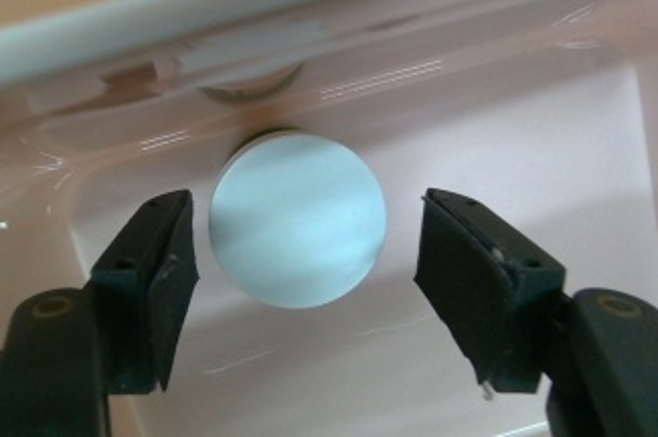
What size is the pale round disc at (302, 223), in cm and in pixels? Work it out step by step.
True size ~ 4.0 cm
Endpoints: (216, 185), (377, 256)
Size in pixels = sqrt((377 - 216)**2 + (256 - 185)**2) = 176 px
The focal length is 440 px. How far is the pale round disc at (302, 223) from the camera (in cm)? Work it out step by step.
Distance from the camera = focal length * true size / size in pixels = 440 * 4.0 / 176 = 10.0 cm
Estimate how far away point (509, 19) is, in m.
0.143
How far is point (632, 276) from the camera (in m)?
0.165
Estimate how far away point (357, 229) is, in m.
0.100
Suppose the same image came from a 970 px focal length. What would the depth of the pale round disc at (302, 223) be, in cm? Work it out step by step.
Distance from the camera = focal length * true size / size in pixels = 970 * 4.0 / 176 = 22.0 cm
